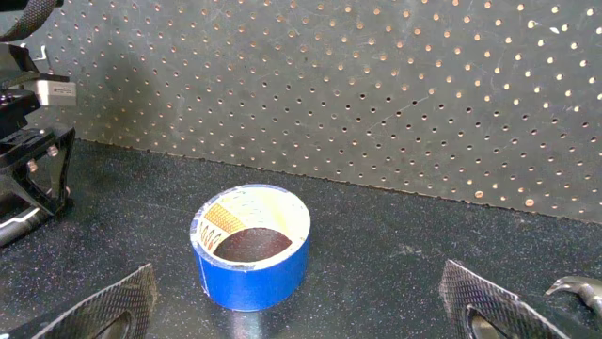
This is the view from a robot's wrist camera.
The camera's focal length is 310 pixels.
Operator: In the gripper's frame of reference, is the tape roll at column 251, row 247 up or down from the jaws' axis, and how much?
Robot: 0.114 meters down
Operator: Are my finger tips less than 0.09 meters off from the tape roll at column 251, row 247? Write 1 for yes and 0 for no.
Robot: 0
